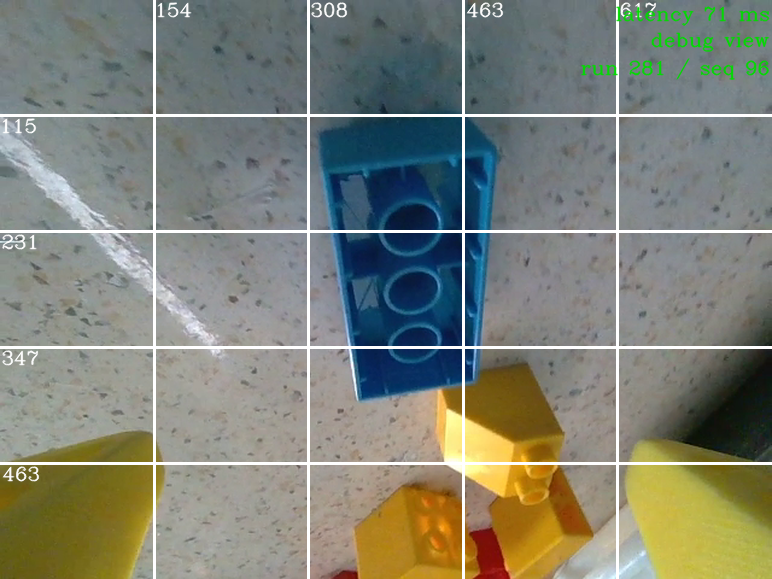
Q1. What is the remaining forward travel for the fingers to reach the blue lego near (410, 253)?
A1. Something like 2.2cm.

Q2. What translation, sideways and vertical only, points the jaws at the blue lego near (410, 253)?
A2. Adjust 0.3cm right and 3.5cm up.

